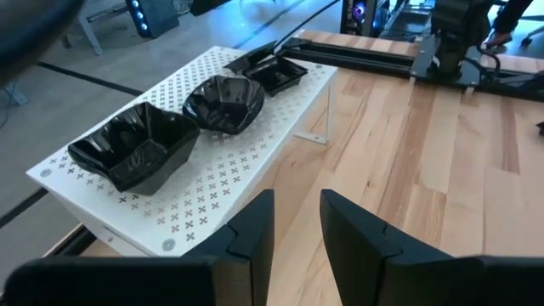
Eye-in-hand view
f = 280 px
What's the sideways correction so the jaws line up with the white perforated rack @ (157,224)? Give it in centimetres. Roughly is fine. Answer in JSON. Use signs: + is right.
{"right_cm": -10}
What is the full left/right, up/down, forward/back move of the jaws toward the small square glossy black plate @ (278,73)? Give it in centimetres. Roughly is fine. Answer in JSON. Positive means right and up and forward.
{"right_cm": -1, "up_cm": 3, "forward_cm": 26}
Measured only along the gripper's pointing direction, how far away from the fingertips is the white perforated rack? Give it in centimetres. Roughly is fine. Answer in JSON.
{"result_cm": 9}
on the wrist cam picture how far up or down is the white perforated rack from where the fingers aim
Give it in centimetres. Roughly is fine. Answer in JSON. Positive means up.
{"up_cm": -7}
